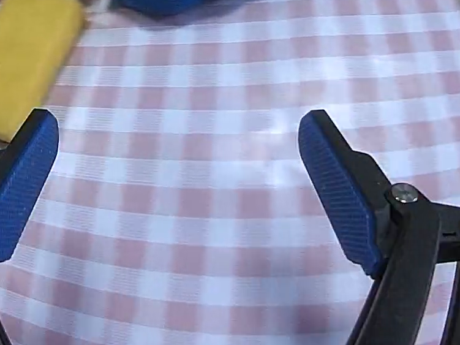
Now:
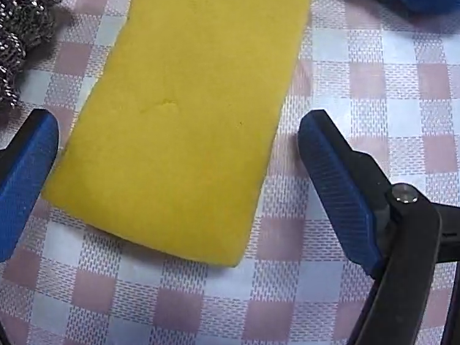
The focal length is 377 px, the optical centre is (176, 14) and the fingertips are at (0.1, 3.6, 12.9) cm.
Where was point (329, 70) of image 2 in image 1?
[93, 51]
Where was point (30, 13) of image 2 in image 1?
out of view
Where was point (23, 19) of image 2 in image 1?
out of view
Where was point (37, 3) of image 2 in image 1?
out of view
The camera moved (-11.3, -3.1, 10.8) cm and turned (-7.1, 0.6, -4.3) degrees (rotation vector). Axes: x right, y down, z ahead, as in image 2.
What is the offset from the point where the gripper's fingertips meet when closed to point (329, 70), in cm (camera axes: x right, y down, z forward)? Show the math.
In image 1: (93, 51)
Lens distortion: large, but it mostly cancels out here
Without the rotation = (93, 51) rotated by (7.1, -0.6, 4.3) degrees = (88, -2)
Shift in x = 88 - 329 = -241 px
Pixels from centre = 88 - 176 = -88 px
Depth = (focal length * move right - pixels from centre * move ahead) / shift = (377 * (-11.3) - (-88) * 10.8) / (-241) = (-4260.1 - (-950.4)) / (-241) = -3309.7 / (-241) = 13.7 cm
Right of the camera ~ 6.0 cm
Down from the camera ~ 2.2 cm
Offset = (right, down, depth) - fingertips = (6.0, 2.2, 13.7) - (0.1, 3.6, 12.9) = (5.9, -1.4, 0.8) cm
Would closing now pinch that exact spot? no
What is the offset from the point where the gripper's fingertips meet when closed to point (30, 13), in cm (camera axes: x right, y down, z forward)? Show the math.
In image 1: out of view, so can't triangulate
Estimated depth ~ 13.5 cm
Right of the camera ~ -5.5 cm
Down from the camera ~ 0.0 cm
Offset = (right, down, depth) - fingertips = (-5.5, 0.0, 13.5) - (0.1, 3.6, 12.9) = (-5.6, -3.6, 0.6) cm
Would closing now pinch that exact spot? no
